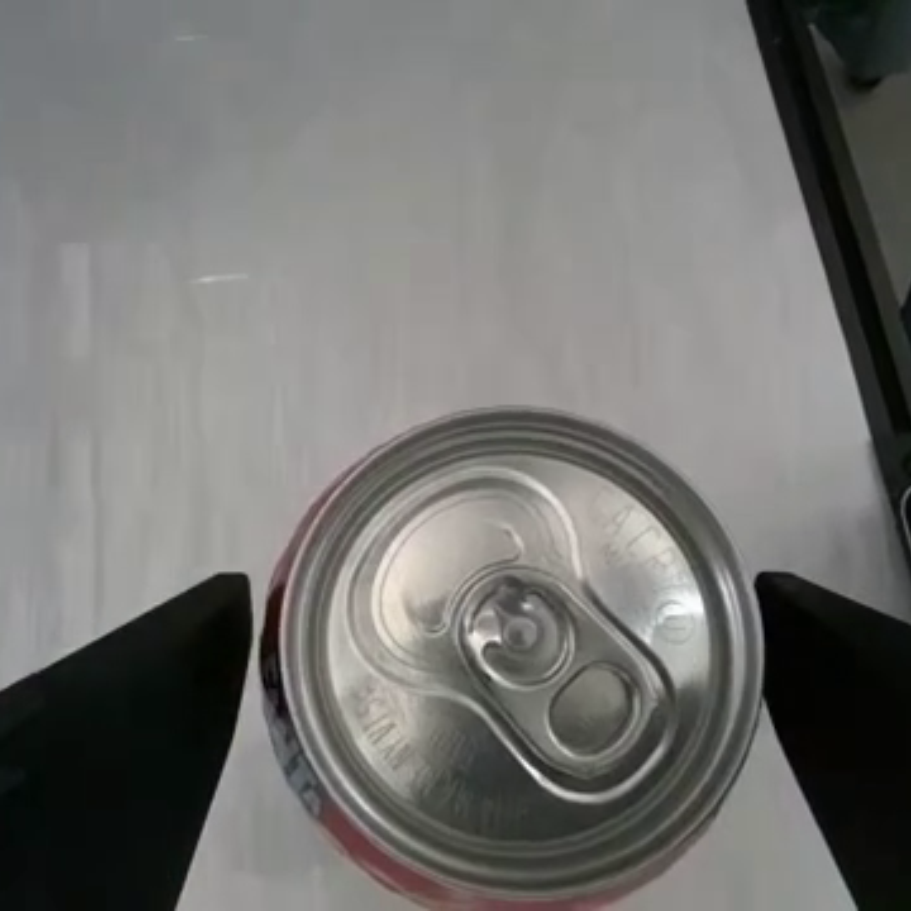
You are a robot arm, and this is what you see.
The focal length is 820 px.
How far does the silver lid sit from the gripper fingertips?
0.019 m

